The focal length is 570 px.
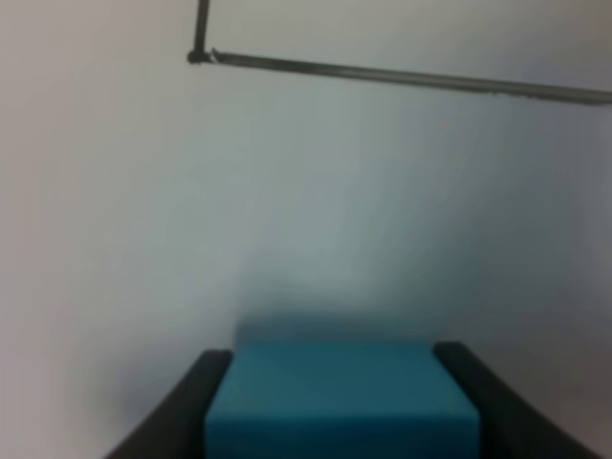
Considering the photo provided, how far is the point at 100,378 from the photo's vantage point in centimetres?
10.7

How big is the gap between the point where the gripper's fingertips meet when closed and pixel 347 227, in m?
0.036

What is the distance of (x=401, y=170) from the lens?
0.132 m

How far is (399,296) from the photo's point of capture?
135mm

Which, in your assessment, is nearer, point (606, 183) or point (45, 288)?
point (606, 183)

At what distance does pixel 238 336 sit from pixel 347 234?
3.6 centimetres

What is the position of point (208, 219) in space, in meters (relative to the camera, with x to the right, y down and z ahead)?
(-0.023, -0.003, 0.140)

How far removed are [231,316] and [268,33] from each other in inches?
2.66

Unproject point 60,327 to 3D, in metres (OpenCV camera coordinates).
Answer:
(-0.062, 0.024, 0.148)

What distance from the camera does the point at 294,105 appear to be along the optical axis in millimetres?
133

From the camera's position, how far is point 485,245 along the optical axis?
0.430ft

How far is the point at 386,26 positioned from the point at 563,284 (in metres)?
0.070

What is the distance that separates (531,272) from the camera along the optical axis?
130 millimetres

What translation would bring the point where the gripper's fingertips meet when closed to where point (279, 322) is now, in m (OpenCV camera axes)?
(-0.011, -0.009, 0.020)

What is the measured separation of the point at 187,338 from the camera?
14.2 centimetres

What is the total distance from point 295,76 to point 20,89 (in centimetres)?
7.0

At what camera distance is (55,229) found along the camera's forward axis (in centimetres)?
14.7

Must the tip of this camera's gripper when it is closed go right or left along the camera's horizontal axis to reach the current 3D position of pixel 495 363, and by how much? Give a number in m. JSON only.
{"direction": "right", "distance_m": 0.039}

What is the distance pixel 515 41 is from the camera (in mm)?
126

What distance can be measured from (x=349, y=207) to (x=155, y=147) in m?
0.049

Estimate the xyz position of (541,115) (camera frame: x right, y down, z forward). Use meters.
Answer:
(0.052, -0.026, 0.127)

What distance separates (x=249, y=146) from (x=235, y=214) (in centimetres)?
1.7
